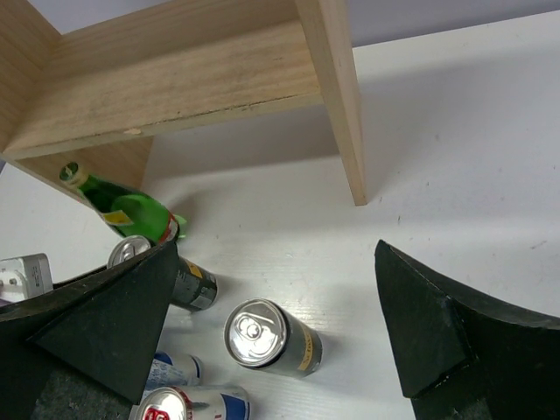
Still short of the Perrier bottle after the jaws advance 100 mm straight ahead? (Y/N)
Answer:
Y
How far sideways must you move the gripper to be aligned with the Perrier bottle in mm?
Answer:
198 left
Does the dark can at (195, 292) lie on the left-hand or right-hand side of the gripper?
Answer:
left
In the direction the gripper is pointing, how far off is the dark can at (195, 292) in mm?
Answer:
110
